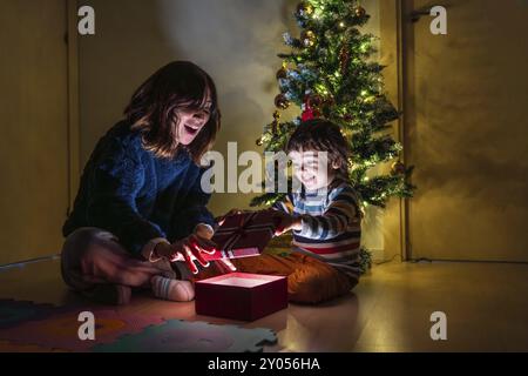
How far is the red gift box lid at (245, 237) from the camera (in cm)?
168.4
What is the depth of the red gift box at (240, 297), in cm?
165.6
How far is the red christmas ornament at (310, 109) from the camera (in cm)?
243.5
